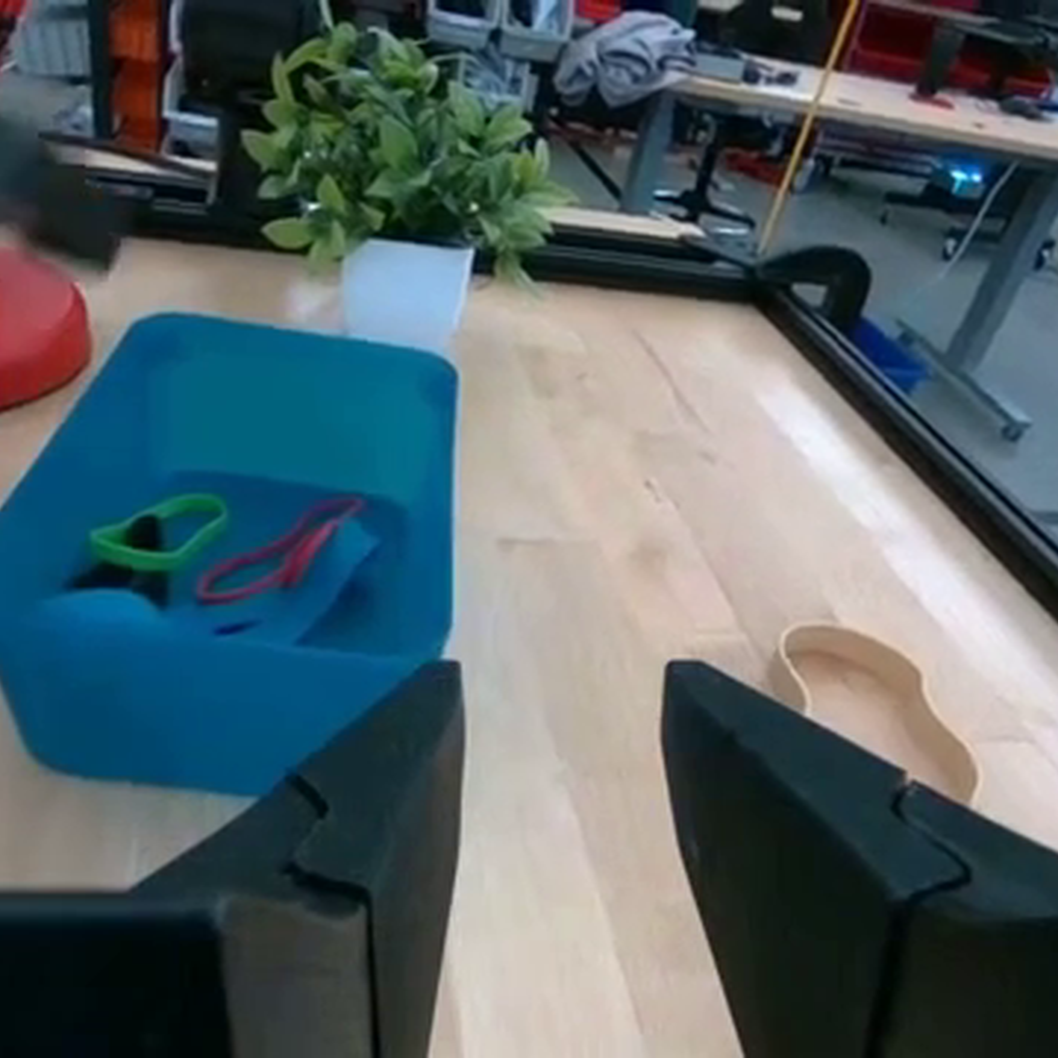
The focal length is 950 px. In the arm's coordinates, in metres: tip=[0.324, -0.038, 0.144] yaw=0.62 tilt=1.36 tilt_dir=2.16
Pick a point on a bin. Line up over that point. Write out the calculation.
Bin: at (213, 559)
Going straight down, the gripper lands: below the image
Error right in the image ≈ -0.086 m
Error up in the image ≈ 0.211 m
Image right, in the arm's axes = (cos(yaw), sin(yaw)) = (cos(0.62), sin(0.62)) = (0.814, 0.581)
Image up, in the arm's axes = (-sin(yaw), cos(yaw)) = (-0.581, 0.814)
Move = error right · image right + error up · image up = -0.086 · (0.814, 0.581) + 0.211 · (-0.581, 0.814) = (-0.193, 0.122) m
Goal = tip + move = (0.324, -0.038) + (-0.193, 0.122) = (0.131, 0.084) m
Distance to move = √((-0.193)² + 0.122²) = 0.228 m
Lined up before the move (within 0.02 m)? 0.228 ≥ 0.02, so no
